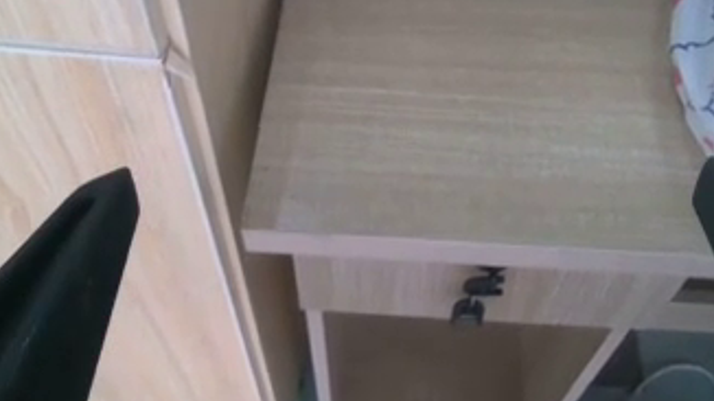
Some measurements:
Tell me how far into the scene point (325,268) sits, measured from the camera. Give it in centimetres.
Close to 53.9cm.

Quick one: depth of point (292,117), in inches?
Point (292,117) sits about 21.2in away.

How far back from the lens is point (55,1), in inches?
It's roughly 15.3in from the lens.

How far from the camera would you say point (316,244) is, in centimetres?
The camera is 48.6cm from point (316,244).

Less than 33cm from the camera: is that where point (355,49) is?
No

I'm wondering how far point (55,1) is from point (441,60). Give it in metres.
About 0.294m.

